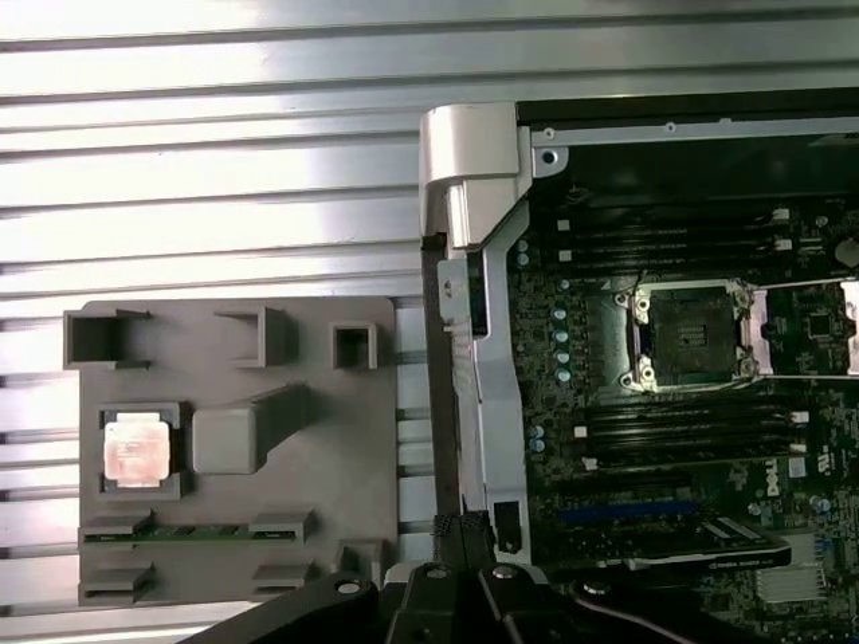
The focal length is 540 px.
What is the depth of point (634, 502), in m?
0.357
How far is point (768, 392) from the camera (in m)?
0.362
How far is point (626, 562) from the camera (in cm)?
29.0
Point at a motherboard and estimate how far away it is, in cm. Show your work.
Location: (685, 332)
Edges: (683, 204), (683, 576)
Size in the image = 576 - 204 = 372 px
Actual size ≈ 23.6 cm
Depth = focal length × actual size / size in the image = 540 × 23.6 / 372 = 34.3 cm
